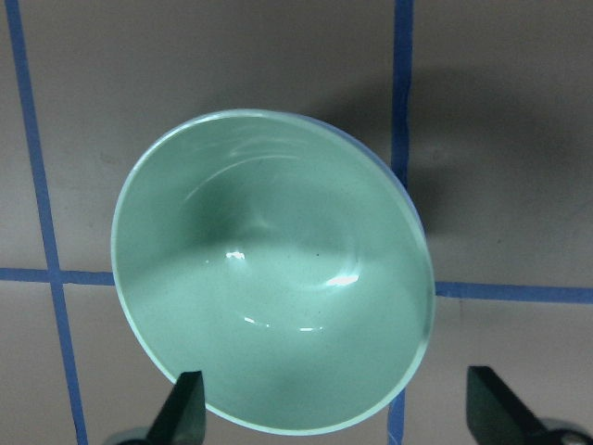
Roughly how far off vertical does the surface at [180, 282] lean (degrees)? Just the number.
27
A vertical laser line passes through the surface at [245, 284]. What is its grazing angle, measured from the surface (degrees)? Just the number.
62
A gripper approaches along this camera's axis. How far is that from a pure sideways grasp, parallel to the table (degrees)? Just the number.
74
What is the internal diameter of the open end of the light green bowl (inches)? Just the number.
6
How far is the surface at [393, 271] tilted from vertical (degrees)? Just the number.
24
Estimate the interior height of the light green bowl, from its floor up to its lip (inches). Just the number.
3
